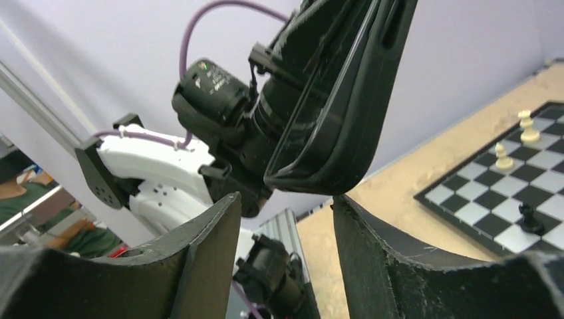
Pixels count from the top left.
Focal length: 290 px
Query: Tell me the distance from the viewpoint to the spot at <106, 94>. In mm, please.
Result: 666
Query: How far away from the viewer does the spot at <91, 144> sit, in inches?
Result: 14.5
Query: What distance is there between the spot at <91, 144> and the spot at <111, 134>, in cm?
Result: 2.8
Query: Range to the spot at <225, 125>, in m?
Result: 0.249
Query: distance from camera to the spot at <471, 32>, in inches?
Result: 25.9
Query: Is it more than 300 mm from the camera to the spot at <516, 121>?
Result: yes
